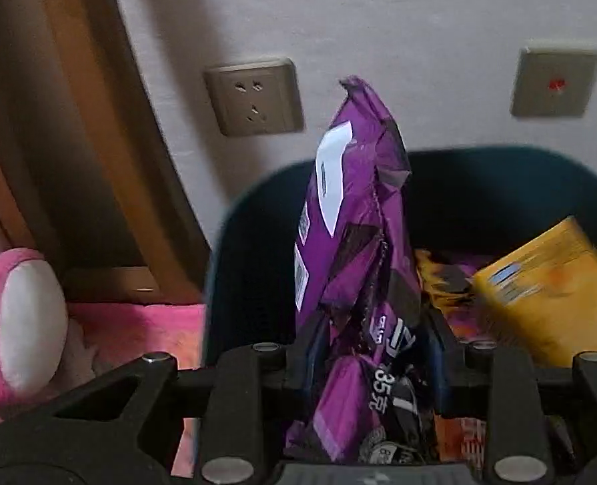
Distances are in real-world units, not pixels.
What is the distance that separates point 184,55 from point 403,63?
0.641 feet

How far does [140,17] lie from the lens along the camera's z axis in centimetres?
37.6

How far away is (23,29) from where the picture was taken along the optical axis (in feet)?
1.122

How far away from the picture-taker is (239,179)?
53.9cm

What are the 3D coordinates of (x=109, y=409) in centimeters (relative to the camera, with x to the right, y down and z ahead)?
(-3.8, 3.3, 9.0)

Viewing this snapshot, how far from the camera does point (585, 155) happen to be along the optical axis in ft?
1.588

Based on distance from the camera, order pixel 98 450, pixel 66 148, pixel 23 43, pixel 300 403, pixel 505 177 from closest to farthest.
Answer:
pixel 98 450
pixel 300 403
pixel 505 177
pixel 23 43
pixel 66 148

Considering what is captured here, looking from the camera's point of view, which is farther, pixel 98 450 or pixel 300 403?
pixel 300 403

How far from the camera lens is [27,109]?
40.5 centimetres

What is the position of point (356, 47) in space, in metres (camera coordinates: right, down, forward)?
(0.047, -0.166, 0.398)

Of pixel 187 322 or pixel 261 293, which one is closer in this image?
pixel 261 293

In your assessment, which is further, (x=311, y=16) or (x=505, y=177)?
(x=311, y=16)

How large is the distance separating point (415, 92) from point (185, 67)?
21.3cm

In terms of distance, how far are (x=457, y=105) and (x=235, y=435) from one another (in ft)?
1.430

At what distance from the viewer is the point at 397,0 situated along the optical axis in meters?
0.357

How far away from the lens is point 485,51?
0.391 metres

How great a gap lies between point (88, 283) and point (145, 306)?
74 mm

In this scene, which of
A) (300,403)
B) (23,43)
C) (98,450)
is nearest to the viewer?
(98,450)

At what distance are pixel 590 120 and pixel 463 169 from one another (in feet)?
0.931

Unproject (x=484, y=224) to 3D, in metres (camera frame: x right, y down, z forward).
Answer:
(0.118, -0.011, 0.300)

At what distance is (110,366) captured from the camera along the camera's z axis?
0.514 metres

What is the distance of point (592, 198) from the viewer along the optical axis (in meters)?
0.238

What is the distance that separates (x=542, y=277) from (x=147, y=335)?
454 millimetres
